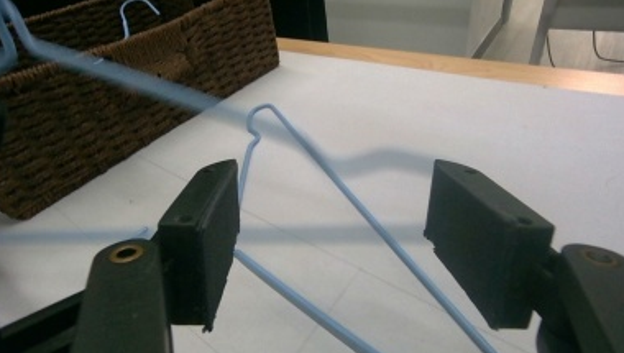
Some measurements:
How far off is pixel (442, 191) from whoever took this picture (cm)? 9.6 cm from the camera.
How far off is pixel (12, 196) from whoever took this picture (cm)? 30.3 cm from the camera.
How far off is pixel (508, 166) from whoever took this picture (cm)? 29.3 cm from the camera.
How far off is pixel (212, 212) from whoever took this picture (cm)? 7.5 cm from the camera.
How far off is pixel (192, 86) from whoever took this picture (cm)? 41.9 cm from the camera.
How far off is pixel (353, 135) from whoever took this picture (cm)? 35.7 cm from the camera.
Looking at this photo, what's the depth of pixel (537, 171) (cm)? I'd estimate 28.4 cm.
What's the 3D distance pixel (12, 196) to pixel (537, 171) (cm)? The distance is about 44.1 cm.
